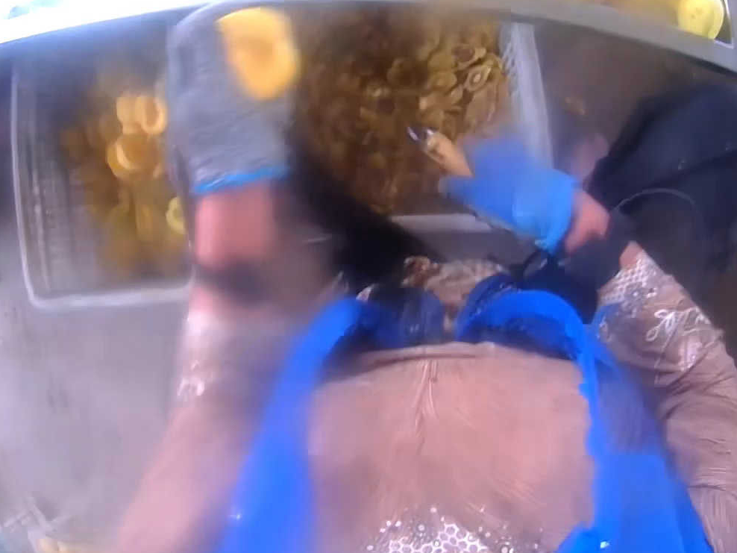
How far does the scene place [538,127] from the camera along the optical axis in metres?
0.492

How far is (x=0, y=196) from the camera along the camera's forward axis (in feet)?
2.867

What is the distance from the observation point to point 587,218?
32.2cm

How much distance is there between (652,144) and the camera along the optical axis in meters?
0.361

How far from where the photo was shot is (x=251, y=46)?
26.1cm

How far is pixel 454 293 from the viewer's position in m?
0.389

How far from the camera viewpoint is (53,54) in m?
0.612
